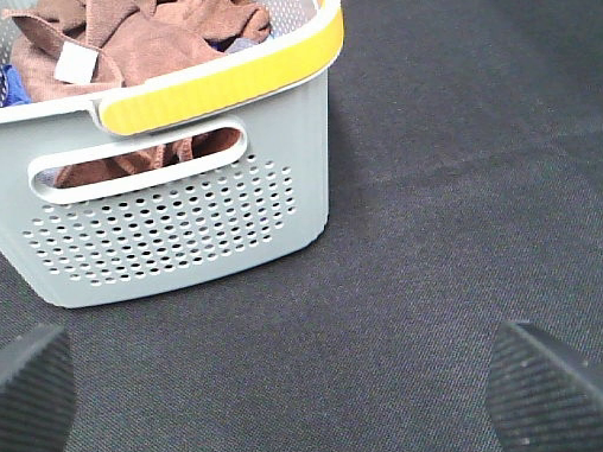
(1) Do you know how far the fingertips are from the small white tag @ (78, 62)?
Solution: My estimate: 42.0 centimeters.
